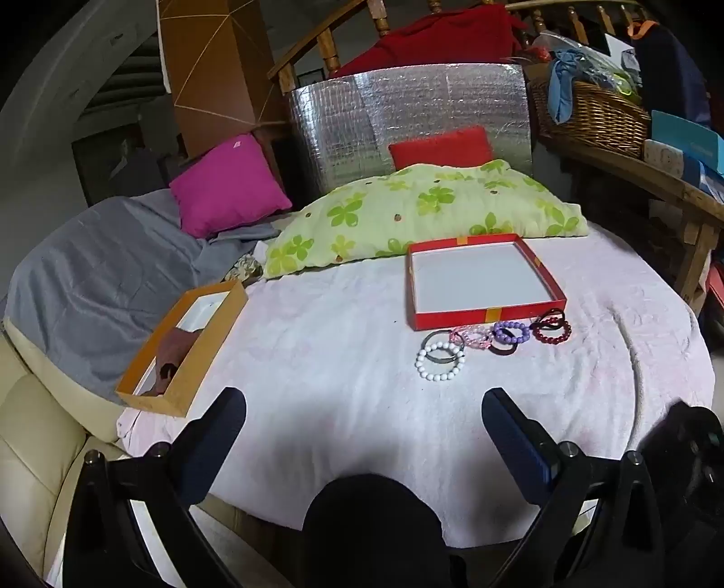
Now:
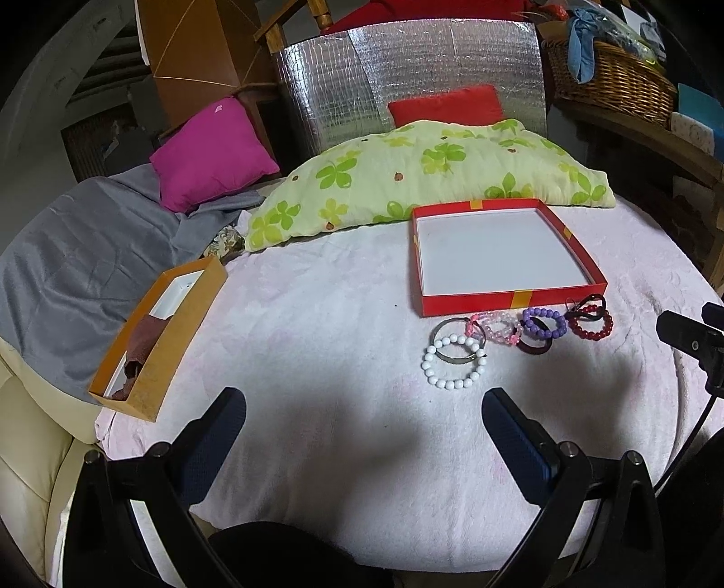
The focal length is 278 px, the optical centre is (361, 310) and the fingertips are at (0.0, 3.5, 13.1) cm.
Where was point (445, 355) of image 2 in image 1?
[433, 357]
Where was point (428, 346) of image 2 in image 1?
[420, 351]
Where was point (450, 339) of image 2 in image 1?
[436, 345]
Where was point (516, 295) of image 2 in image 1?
[488, 311]
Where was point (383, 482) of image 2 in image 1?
[386, 452]
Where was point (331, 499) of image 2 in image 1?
[347, 468]
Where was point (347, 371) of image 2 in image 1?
[358, 370]
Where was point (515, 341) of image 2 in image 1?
[487, 346]
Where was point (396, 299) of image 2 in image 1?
[395, 317]
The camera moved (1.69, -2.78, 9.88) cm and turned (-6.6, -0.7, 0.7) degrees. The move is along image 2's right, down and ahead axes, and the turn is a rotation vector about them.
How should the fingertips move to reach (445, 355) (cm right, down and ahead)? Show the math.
Match in image 1: (433, 357)
Lens distortion: small
With the camera's turn undone = (433, 357) rotated by (6.6, 0.7, -0.7) degrees = (436, 324)
Disparity in y = 324 - 355 = -31 px
Pixels from centre = 324 - 310 = 14 px
Depth = (focal length × move down - pixels from centre × move ahead) / disparity = (278 × (-2.78) - 14 × 9.88) / (-31) = (-772.84 - 138.32) / (-31) = -911.16 / (-31) = 29.4 cm
Right of the camera ≈ 9.2 cm
Down from the camera ≈ 4.9 cm
From the fingertips = (right, down, depth) - fingertips = (9.2, 4.9, 29.4) - (0.0, 3.5, 13.1) = (9.2, 1.4, 16.3) cm
Between the fingers? no
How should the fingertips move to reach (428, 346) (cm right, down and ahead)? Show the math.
Match in image 1: (420, 351)
Lens distortion: small
With the camera's turn undone = (420, 351) rotated by (6.6, 0.7, -0.7) degrees = (423, 318)
Disparity in y = 318 - 346 = -28 px
Pixels from centre = 318 - 310 = 8 px
Depth = (focal length × move down - pixels from centre × move ahead) / disparity = (278 × (-2.78) - 8 × 9.88) / (-28) = (-772.84 - 79.04) / (-28) = -851.88 / (-28) = 30.4 cm
Right of the camera ≈ 7.5 cm
Down from the camera ≈ 4.0 cm
From the fingertips = (right, down, depth) - fingertips = (7.5, 4.0, 30.4) - (0.0, 3.5, 13.1) = (7.5, 0.5, 17.3) cm
Between the fingers? no
